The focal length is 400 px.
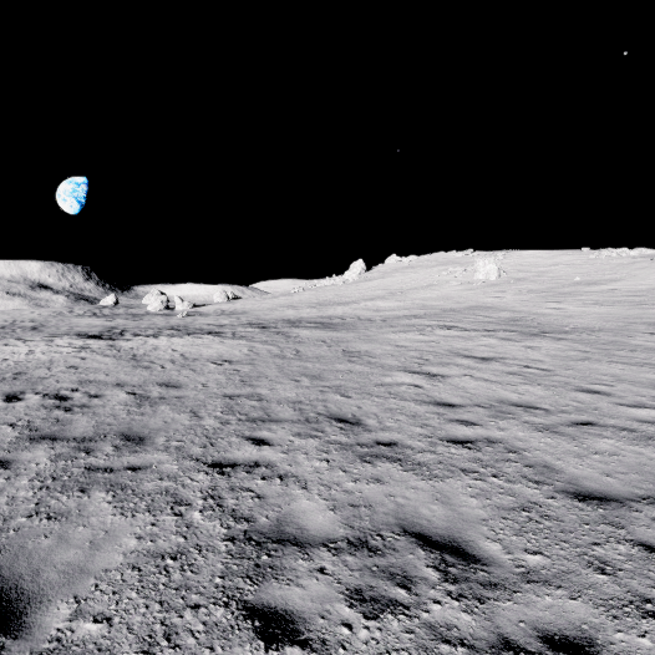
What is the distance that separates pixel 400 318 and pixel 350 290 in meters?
23.5

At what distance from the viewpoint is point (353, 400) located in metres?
9.92

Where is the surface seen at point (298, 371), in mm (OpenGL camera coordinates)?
(-957, -1418, -13189)

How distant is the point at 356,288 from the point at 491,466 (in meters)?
45.8

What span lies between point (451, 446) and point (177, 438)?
5005 mm

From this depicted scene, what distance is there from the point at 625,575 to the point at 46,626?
17.0 ft

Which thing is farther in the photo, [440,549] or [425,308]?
[425,308]

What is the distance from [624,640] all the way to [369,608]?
6.50ft

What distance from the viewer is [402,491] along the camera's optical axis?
5604mm

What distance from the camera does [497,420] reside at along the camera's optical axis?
8.36m

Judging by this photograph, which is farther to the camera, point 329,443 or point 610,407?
point 610,407

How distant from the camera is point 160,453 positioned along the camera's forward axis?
697 centimetres

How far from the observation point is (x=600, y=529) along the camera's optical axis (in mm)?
4704

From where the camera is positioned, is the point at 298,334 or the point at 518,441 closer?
the point at 518,441

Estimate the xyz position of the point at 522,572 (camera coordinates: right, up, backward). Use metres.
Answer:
(1.89, -2.36, -4.04)

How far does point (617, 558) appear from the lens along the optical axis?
4226mm

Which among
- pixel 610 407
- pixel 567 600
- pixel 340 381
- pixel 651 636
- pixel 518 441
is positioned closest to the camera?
pixel 651 636

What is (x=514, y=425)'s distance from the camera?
8062 mm

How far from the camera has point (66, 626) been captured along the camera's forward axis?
3423 millimetres

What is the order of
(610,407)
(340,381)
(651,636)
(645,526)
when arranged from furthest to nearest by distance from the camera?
1. (340,381)
2. (610,407)
3. (645,526)
4. (651,636)

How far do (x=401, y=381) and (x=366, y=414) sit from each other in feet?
10.0

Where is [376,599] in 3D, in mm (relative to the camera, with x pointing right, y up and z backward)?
(438, -2403, -3710)

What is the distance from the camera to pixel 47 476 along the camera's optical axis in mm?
6177
